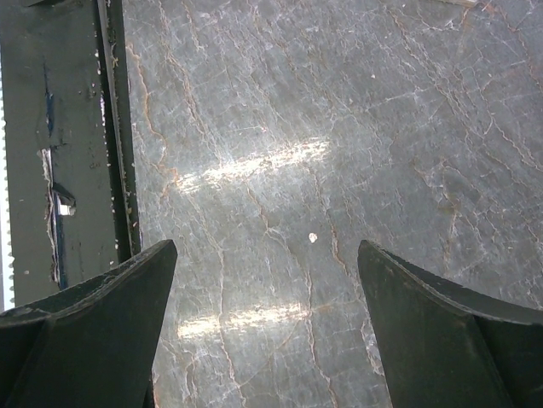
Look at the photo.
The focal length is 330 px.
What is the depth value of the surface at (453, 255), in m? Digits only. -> 0.235
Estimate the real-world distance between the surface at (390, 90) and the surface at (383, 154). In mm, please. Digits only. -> 52
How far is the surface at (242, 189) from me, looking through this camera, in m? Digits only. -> 0.276
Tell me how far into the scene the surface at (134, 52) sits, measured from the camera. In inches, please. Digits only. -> 12.5
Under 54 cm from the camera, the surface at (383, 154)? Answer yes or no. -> yes
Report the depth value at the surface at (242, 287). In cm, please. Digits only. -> 26.6
